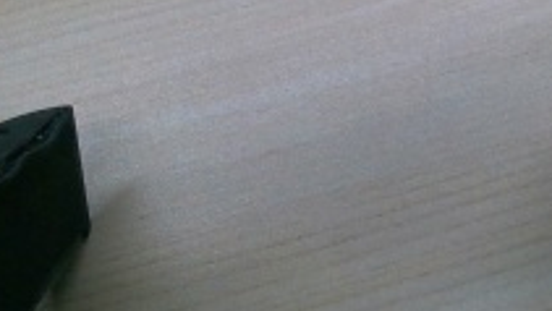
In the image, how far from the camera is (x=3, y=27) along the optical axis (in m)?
0.12

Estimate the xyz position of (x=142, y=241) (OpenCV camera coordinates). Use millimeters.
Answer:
(-23, 15, 102)

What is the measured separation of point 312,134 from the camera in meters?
0.11

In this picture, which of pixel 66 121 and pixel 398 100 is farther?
pixel 398 100

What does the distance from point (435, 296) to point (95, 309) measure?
57 mm

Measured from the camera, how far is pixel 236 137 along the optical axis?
0.11 meters

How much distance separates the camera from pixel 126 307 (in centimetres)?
9.9

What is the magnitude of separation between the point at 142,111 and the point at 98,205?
0.02 m

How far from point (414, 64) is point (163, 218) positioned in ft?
0.18

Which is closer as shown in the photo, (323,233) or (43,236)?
(43,236)

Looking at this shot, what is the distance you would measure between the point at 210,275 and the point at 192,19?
0.170ft

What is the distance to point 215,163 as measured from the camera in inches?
4.18

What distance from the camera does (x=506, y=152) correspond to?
10.3cm

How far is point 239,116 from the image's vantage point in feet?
0.36

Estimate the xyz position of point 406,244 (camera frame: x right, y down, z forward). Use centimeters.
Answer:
(2.3, 1.5, 9.9)

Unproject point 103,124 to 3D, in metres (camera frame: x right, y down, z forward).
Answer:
(-0.033, -0.006, 0.110)

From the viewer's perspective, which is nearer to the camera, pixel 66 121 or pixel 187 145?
pixel 66 121

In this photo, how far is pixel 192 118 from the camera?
0.358 ft

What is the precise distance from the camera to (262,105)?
0.11m
